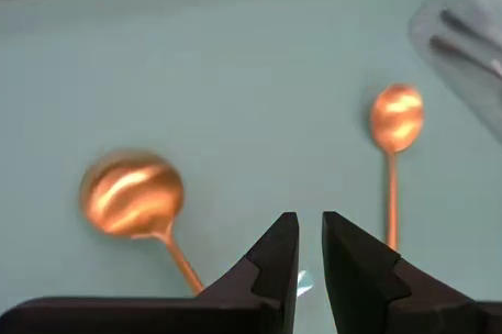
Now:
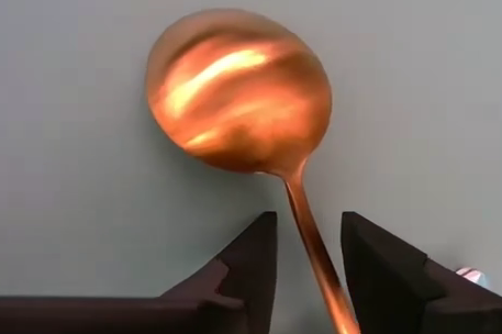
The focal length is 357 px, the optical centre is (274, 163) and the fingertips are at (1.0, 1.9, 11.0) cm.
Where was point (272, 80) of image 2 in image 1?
[150, 187]
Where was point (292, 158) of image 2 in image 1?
[163, 224]
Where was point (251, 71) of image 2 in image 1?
[138, 184]
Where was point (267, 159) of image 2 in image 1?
[151, 231]
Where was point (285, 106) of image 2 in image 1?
[157, 200]
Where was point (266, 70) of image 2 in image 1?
[146, 183]
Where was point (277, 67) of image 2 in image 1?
[152, 180]
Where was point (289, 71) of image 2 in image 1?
[159, 181]
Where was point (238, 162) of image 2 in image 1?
[136, 235]
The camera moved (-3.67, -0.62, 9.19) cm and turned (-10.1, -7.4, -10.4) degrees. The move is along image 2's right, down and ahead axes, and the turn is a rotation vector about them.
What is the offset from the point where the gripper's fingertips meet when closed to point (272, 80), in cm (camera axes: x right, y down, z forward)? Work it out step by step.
Match in image 1: (150, 187)
Lens distortion: small
Without the rotation = (150, 187) rotated by (10.1, 7.4, 10.4) degrees = (202, 106)
Shift in x = 202 − 272 = -70 px
Pixels from centre = 202 − 274 = -72 px
Depth = (focal length × move right − pixels from centre × move ahead) ÷ shift = (357 × (-3.67) − (-72) × 9.19) ÷ (-70) = (-1310.19 − (-661.68)) ÷ (-70) = -648.51 ÷ (-70) = 9.3 cm
Right of the camera = (x − centre x) × depth ÷ focal length = (272 − 274) × 9.3 ÷ 357 = -0.1 cm
Down from the camera = (y − centre y) × depth ÷ focal length = (80 − 163) × 9.3 ÷ 357 = -2.2 cm
From the fingertips = (right, down, depth) − fingertips = (-0.1, -2.2, 9.3) − (1.0, 1.9, 11.0) = (-1.1, -4.1, -1.7) cm
If I closed now, would that point be between the fingertips? no
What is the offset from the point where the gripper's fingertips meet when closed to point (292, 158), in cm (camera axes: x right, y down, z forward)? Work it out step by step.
Match in image 1: (163, 224)
Lens distortion: small
Without the rotation = (163, 224) rotated by (10.1, 7.4, 10.4) degrees = (209, 144)
Shift in x = 209 − 292 = -83 px
Pixels from centre = 209 − 274 = -65 px
Depth = (focal length × move right − pixels from centre × move ahead) ÷ shift = (357 × (-3.67) − (-65) × 9.19) ÷ (-83) = (-1310.19 − (-597.35)) ÷ (-83) = -712.84 ÷ (-83) = 8.6 cm
Right of the camera = (x − centre x) × depth ÷ focal length = (292 − 274) × 8.6 ÷ 357 = 0.4 cm
Down from the camera = (y − centre y) × depth ÷ focal length = (158 − 163) × 8.6 ÷ 357 = -0.1 cm
From the fingertips = (right, down, depth) − fingertips = (0.4, -0.1, 8.6) − (1.0, 1.9, 11.0) = (-0.6, -2.0, -2.4) cm
If I closed now, would that point be between the fingertips? no
